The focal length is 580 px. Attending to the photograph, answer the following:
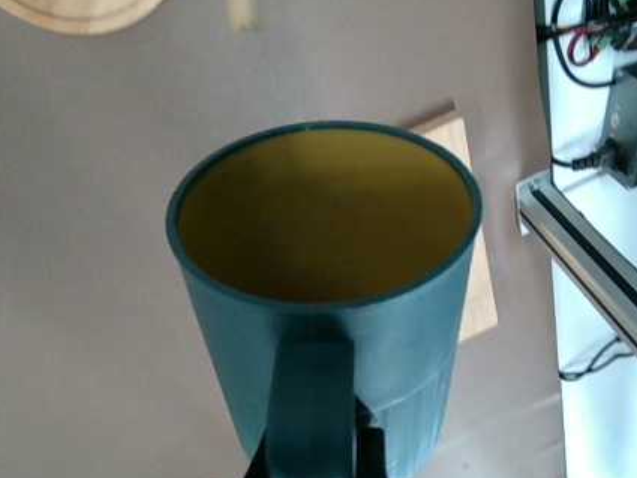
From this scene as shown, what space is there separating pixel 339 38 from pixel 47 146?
0.767ft

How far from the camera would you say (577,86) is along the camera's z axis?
0.560 metres

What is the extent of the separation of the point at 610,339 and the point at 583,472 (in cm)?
53.2

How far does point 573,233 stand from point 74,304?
47.8 cm

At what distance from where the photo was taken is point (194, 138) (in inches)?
18.69

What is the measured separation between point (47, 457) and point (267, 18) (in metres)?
0.543

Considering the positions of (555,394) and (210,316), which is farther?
(555,394)

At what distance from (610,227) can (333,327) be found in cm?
69.2

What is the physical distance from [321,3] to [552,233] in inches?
12.46

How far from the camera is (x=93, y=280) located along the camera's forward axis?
53.4cm

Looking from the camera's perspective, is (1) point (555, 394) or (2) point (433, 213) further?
(1) point (555, 394)

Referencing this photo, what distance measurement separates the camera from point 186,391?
668 mm

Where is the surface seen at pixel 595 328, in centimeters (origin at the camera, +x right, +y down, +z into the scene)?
(42.6, 13.8, 85.8)

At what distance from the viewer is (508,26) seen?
0.489 metres

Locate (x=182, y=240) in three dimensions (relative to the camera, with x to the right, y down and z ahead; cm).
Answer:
(-3.4, 0.1, 14.8)

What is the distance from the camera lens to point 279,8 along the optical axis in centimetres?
43.0

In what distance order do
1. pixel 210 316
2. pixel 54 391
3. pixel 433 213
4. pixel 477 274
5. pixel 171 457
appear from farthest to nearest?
pixel 171 457 → pixel 477 274 → pixel 54 391 → pixel 433 213 → pixel 210 316

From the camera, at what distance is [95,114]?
44.1 cm

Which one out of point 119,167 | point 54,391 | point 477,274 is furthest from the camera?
point 477,274

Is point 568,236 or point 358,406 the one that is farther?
point 568,236

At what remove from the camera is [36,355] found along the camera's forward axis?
569mm

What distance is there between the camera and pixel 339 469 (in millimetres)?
112

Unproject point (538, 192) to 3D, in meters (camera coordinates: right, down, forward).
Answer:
(0.233, -0.049, 0.601)
